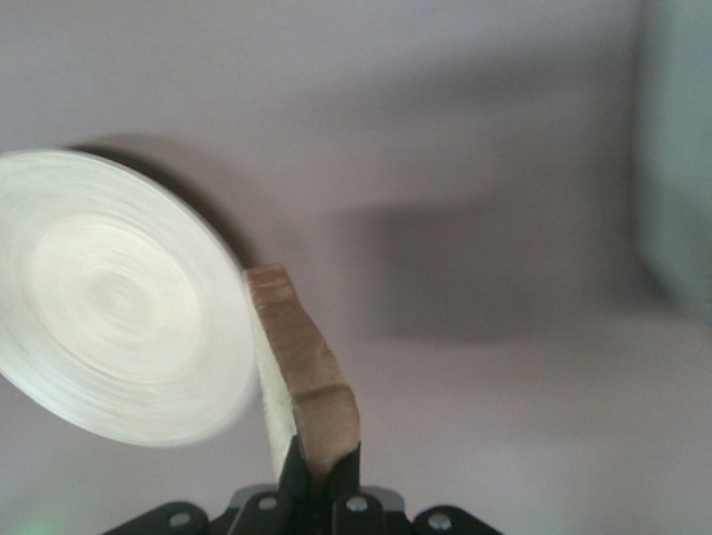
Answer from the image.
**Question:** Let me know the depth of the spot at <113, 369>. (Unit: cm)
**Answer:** Its depth is about 51.3 centimetres.

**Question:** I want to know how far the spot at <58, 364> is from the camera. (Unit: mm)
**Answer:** That's 515 millimetres.

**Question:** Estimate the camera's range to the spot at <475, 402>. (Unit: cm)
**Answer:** Roughly 45.6 centimetres from the viewpoint.

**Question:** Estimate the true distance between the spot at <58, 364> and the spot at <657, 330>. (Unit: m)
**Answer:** That's roughly 0.566 metres.

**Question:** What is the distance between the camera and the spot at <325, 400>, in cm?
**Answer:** Looks like 13.9 centimetres.

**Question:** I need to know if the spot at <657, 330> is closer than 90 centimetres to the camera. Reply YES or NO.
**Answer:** YES

